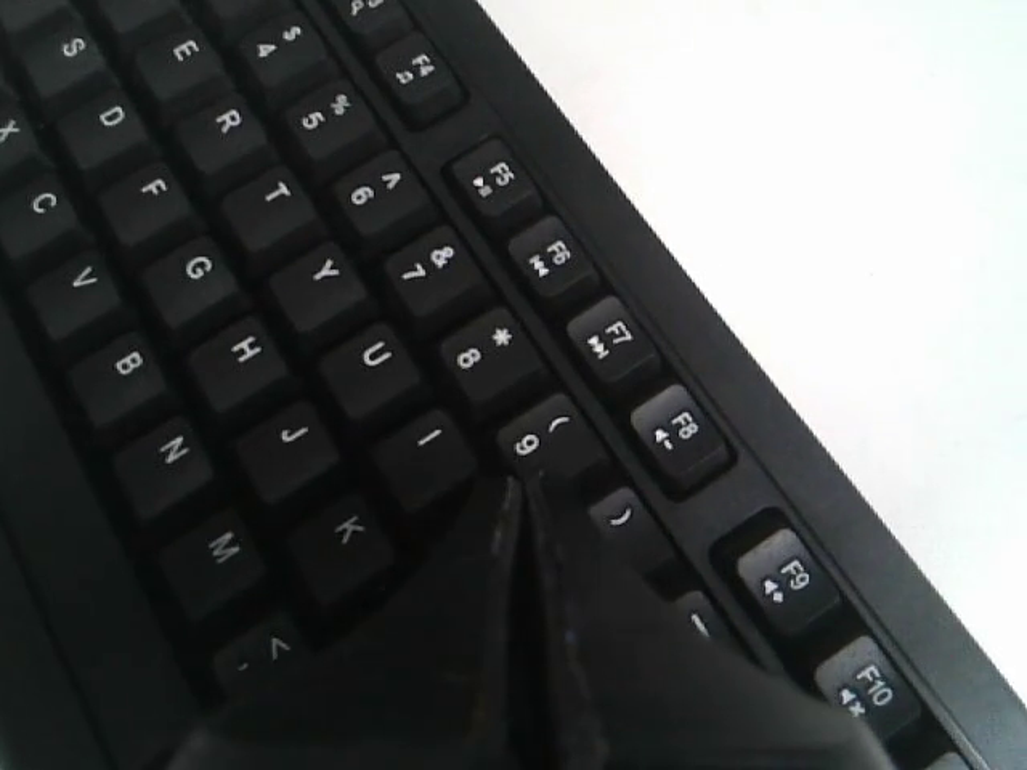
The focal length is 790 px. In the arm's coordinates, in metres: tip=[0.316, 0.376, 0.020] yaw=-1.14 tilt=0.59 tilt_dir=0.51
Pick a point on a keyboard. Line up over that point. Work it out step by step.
Keyboard: pixel (326, 276)
Going straight down, the gripper lands at: (523, 573)
Gap right in the image: about -0.037 m
Gap up in the image: about 0.052 m
Image right, in the arm's axes = (cos(yaw), sin(yaw)) = (cos(-1.14), sin(-1.14)) = (0.418, -0.909)
Image up, in the arm's axes = (-sin(yaw), cos(yaw)) = (0.909, 0.418)
Move = gap right * image right + gap up * image up = -0.037 * (0.418, -0.909) + 0.052 * (0.909, 0.418) = (0.032, 0.055) m
Goal = tip + move = (0.316, 0.376) + (0.032, 0.055) = (0.348, 0.431) m
Length of the move = sqrt(0.032^2 + 0.055^2) = 0.064 m
Lined up before the move (within 0.02 m)? 0.064 >= 0.02, so no
